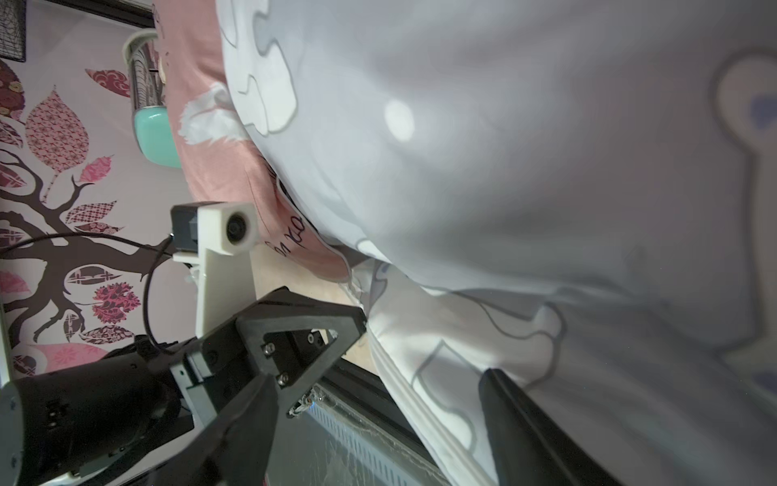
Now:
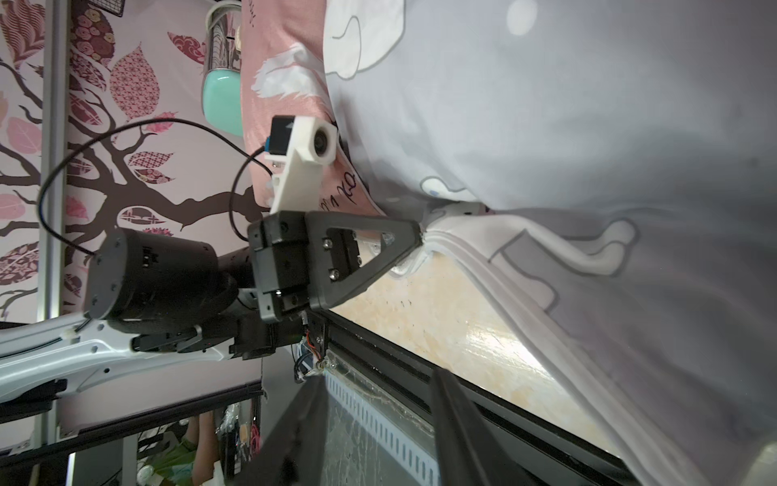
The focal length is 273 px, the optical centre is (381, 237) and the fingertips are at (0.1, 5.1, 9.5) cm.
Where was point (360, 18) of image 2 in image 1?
[256, 78]
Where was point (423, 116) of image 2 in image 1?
[338, 189]
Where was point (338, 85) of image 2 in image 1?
[259, 137]
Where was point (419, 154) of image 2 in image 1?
[347, 217]
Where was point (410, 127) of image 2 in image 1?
[330, 193]
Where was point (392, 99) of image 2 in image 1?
[309, 164]
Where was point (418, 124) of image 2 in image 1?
[337, 193]
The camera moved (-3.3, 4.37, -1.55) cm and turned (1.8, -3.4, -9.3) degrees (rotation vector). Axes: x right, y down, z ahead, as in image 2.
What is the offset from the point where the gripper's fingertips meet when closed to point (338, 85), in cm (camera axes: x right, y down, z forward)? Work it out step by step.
Same point in image 1: (259, 137)
Lens distortion: small, but non-square pixels can throw off triangulation
Depth by eye ~ 22.4 cm
Right of the camera ~ -3.5 cm
Down from the camera ~ -11.7 cm
Offset = (right, down, depth) - fingertips = (-3.5, -11.7, 22.4) - (0.1, 5.1, 9.5) = (-3.6, -16.8, 12.9) cm
Between the fingers? no
